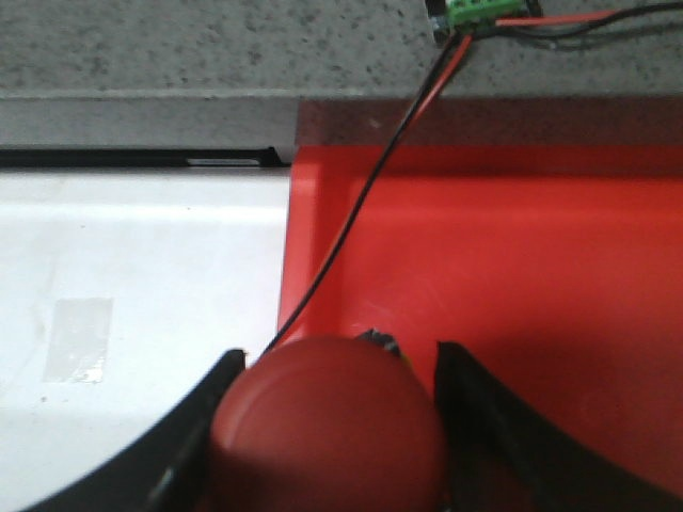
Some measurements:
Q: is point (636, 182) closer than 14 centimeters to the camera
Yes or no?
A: No
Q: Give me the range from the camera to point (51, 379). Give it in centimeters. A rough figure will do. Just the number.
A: 26
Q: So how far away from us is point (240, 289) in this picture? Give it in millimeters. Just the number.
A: 260
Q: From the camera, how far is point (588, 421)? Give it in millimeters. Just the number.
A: 223
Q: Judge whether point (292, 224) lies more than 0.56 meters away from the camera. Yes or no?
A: No
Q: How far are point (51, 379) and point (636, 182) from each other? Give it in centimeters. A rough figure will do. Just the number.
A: 29
